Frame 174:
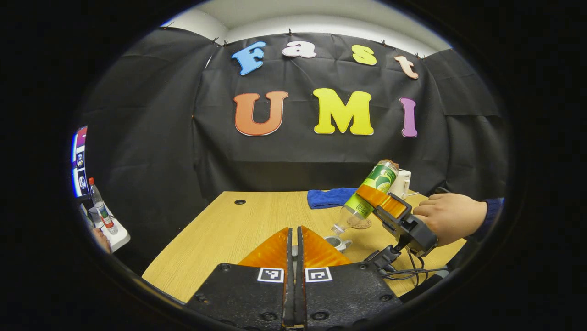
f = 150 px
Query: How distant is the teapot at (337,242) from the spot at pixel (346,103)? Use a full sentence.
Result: Going straight from the spot at pixel (346,103) to the teapot at (337,242) covers 30 inches.
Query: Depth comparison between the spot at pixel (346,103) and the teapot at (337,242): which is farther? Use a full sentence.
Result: Of the spot at pixel (346,103) and the teapot at (337,242), the more distant from the viewpoint is the spot at pixel (346,103).
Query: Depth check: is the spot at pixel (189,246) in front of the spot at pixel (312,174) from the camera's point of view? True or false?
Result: true
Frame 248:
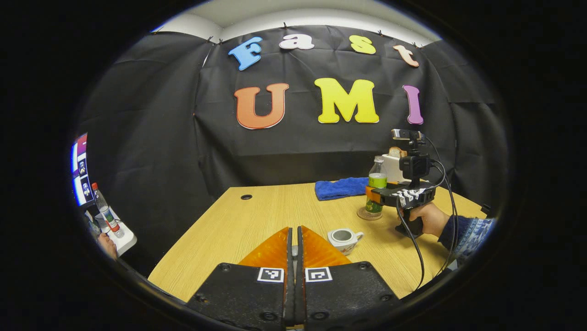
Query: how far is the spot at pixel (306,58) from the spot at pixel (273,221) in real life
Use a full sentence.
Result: The estimated distance from the spot at pixel (306,58) to the spot at pixel (273,221) is 38 inches.
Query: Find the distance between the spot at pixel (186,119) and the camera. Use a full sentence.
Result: Looking through the camera, the spot at pixel (186,119) is about 25 inches away.
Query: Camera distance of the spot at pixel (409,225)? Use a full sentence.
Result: The camera's distance to the spot at pixel (409,225) comes out to 9 inches.
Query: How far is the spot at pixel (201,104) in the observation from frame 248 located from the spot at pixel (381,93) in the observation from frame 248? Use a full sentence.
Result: The actual distance between the spot at pixel (201,104) in the observation from frame 248 and the spot at pixel (381,93) in the observation from frame 248 is close to 42 inches.
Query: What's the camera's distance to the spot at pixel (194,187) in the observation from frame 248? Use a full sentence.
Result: The spot at pixel (194,187) in the observation from frame 248 lies at roughly 28 inches from the camera.
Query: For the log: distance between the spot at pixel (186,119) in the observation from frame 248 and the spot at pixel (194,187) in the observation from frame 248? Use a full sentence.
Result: The spot at pixel (186,119) in the observation from frame 248 and the spot at pixel (194,187) in the observation from frame 248 are 18 inches apart.
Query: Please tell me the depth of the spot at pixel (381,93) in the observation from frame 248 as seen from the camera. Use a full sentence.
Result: Seen from the camera, the spot at pixel (381,93) in the observation from frame 248 lies at a depth of 24 inches.
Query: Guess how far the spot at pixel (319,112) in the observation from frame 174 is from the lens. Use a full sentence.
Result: The estimated depth of the spot at pixel (319,112) in the observation from frame 174 from the camera is 29 inches.
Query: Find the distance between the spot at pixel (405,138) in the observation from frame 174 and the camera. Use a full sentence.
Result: Measured from the camera, the spot at pixel (405,138) in the observation from frame 174 is 27 inches away.
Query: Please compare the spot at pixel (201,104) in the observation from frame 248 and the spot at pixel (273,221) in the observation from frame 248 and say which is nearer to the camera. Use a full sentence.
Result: Between the spot at pixel (201,104) in the observation from frame 248 and the spot at pixel (273,221) in the observation from frame 248, the one that comes first in depth is the spot at pixel (273,221) in the observation from frame 248.
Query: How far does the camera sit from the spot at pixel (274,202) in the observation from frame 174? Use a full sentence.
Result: The depth of the spot at pixel (274,202) in the observation from frame 174 is 25 inches.
